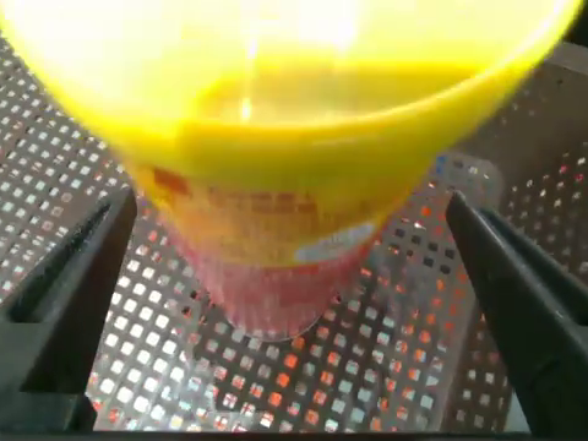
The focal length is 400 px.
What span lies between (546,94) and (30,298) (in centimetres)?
27.3

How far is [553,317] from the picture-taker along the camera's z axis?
8.4 centimetres

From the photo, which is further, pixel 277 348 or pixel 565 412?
pixel 277 348

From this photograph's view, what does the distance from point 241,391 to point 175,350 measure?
4.5 centimetres

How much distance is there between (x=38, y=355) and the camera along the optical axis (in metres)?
0.067

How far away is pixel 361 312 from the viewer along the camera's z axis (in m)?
0.242

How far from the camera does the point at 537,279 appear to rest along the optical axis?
9.4cm

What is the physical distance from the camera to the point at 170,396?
8.70 inches

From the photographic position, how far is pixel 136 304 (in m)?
0.236

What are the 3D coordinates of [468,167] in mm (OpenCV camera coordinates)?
(117, -35, 279)

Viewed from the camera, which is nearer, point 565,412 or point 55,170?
point 565,412

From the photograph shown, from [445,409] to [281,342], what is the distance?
95 millimetres

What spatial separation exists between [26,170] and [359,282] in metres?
0.235

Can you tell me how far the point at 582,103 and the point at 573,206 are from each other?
0.062 metres

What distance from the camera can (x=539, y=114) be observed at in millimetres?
250

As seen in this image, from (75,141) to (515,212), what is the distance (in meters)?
0.293

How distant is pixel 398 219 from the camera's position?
0.262 m

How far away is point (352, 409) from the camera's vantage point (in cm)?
22.4

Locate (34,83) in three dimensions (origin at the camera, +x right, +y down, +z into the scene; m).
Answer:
(-0.188, -0.099, 0.273)

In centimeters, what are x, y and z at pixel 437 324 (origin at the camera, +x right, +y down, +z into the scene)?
(8.4, 6.2, 24.1)

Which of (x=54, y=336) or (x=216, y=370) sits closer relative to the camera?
(x=54, y=336)
